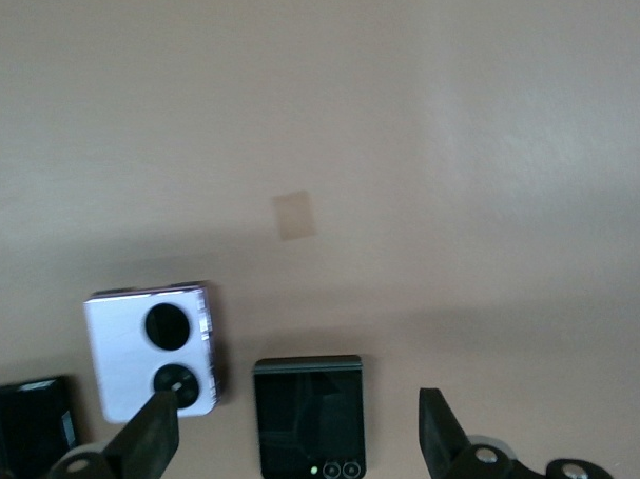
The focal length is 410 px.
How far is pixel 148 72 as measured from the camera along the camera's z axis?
26.0 centimetres

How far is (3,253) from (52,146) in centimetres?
8.0

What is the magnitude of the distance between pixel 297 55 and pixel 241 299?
16.2 centimetres

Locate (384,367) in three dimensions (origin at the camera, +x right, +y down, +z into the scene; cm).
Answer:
(4.4, 8.7, 27.5)

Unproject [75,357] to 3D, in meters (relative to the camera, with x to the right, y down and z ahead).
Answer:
(-0.169, 0.082, 0.281)

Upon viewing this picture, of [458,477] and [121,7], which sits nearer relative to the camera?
[458,477]

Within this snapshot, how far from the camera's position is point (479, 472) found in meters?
0.096

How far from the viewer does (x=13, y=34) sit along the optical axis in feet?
0.853

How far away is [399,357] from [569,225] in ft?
0.464

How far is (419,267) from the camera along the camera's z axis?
0.879 ft

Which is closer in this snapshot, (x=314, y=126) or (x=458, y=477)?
(x=458, y=477)

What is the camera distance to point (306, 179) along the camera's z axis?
265mm

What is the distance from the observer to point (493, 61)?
0.254 meters

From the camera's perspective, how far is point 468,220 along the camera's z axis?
0.264 metres

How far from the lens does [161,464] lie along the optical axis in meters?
0.135

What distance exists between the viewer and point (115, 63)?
0.854 feet

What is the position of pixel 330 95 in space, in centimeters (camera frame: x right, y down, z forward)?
(0.7, -9.1, 25.9)

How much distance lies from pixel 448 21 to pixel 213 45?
0.485 ft

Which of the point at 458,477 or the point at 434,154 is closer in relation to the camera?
the point at 458,477

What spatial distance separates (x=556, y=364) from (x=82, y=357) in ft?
1.061

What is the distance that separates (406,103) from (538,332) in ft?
0.572
